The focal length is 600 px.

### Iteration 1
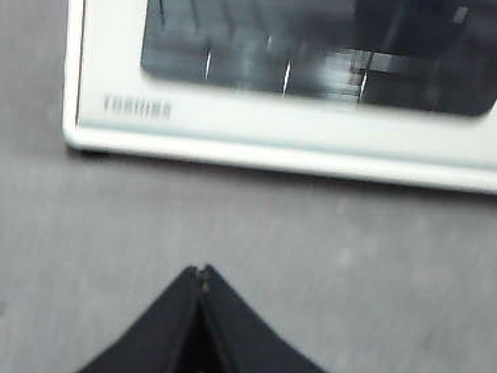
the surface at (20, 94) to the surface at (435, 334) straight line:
33.2 centimetres
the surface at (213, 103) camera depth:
36.6 centimetres
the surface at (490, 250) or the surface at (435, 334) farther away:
The surface at (490, 250)
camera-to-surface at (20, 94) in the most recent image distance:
44.6 centimetres

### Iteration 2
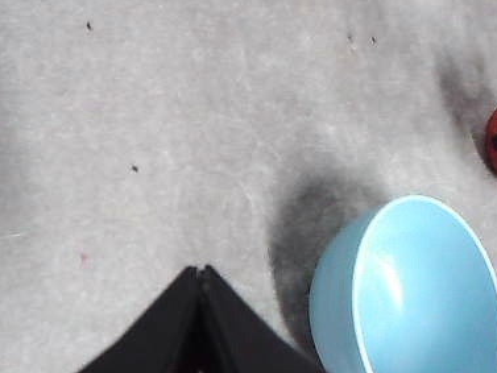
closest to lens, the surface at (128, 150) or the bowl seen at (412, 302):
The surface at (128, 150)
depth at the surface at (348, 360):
28.2 centimetres

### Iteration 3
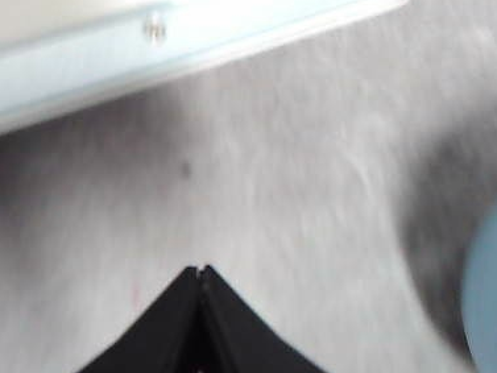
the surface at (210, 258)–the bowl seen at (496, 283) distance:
9.6 centimetres
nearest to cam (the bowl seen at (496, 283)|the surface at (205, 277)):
The surface at (205, 277)
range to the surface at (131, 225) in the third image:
21.4 centimetres
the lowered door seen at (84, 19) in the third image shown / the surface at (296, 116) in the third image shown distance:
9.7 centimetres
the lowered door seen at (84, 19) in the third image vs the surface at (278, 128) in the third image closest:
The lowered door seen at (84, 19) in the third image
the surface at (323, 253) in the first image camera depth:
36.7 centimetres
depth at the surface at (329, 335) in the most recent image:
23.5 centimetres
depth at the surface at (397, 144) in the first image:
40.2 centimetres
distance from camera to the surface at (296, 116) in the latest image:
23.7 centimetres
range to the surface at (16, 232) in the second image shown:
24.4 centimetres
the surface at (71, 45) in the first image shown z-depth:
33.3 centimetres
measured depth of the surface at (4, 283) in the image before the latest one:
23.7 centimetres
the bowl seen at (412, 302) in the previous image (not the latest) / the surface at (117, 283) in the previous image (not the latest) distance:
19.3 centimetres
